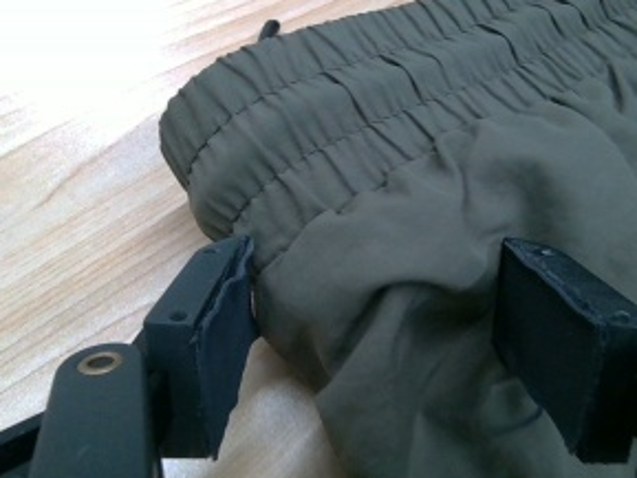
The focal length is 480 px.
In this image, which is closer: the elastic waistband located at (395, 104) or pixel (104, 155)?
It looks like the elastic waistband located at (395, 104) is nearer.
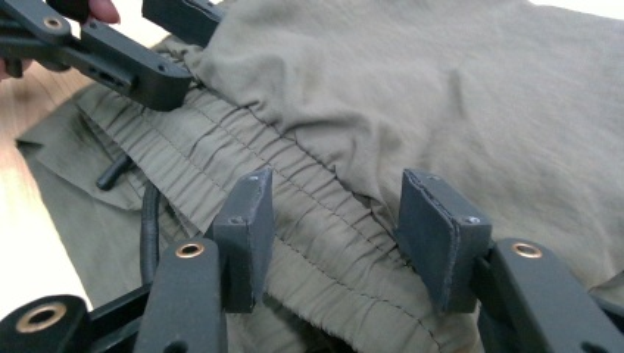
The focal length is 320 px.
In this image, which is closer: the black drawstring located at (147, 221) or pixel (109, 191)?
It looks like the black drawstring located at (147, 221) is nearer.
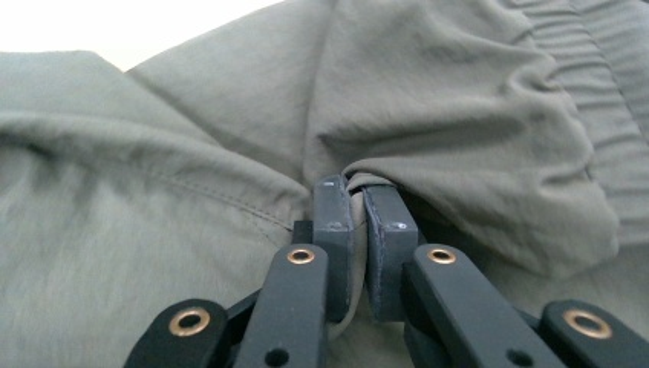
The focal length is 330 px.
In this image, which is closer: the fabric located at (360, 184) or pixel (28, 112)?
It looks like the fabric located at (360, 184) is nearer.
